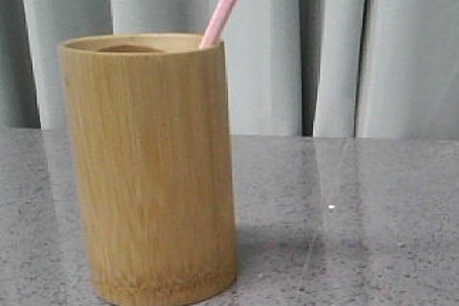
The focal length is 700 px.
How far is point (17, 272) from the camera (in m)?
0.40
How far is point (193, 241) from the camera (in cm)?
34.6
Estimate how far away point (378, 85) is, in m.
0.67
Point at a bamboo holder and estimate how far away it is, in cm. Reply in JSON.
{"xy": [149, 167], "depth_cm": 32.4}
